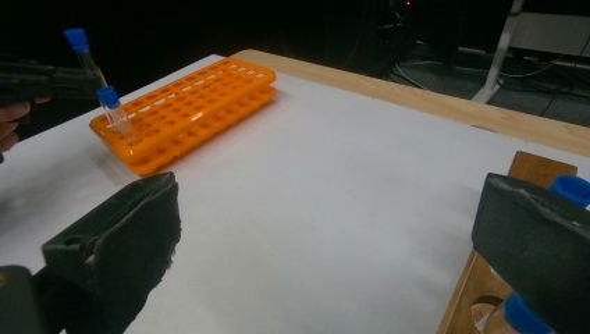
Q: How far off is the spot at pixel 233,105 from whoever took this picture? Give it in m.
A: 0.432
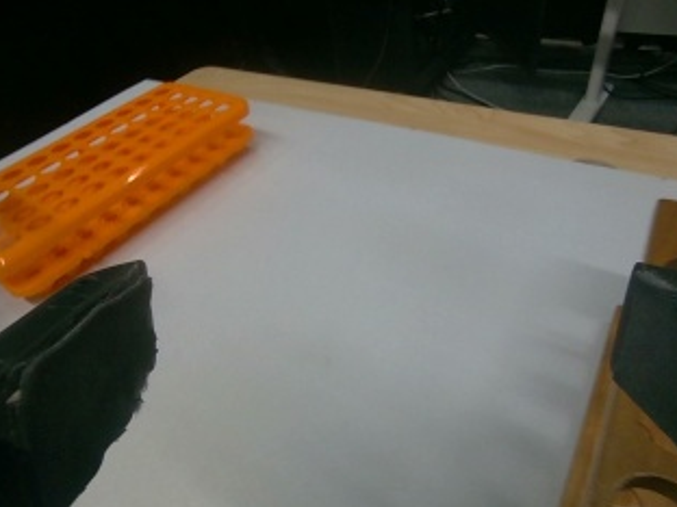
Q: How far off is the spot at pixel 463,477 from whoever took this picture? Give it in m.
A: 0.210
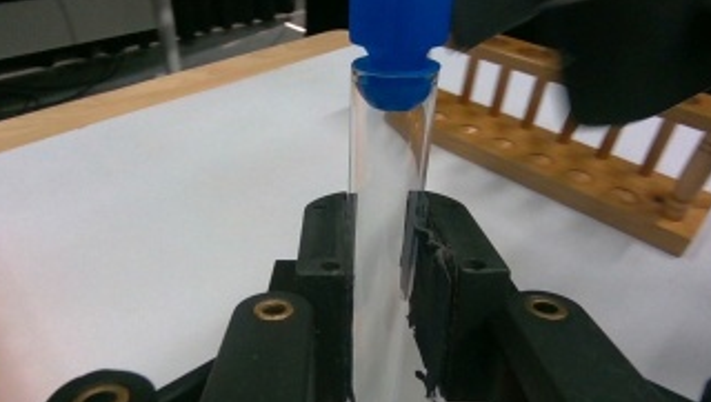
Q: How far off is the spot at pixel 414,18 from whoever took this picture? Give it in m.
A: 0.067
